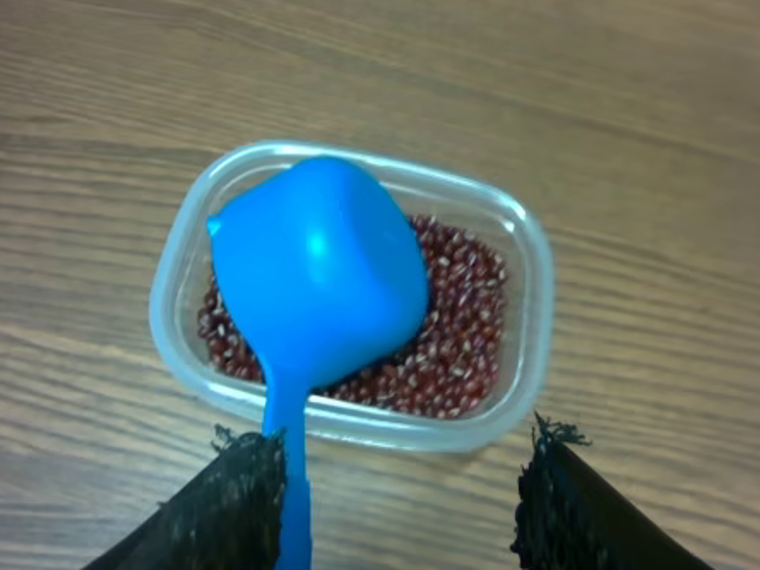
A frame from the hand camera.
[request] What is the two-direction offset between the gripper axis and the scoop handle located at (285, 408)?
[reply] 4.3 cm to the left, 5.3 cm down
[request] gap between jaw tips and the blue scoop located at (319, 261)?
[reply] 10.1 cm
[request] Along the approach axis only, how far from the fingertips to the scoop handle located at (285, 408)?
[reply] 7.8 cm
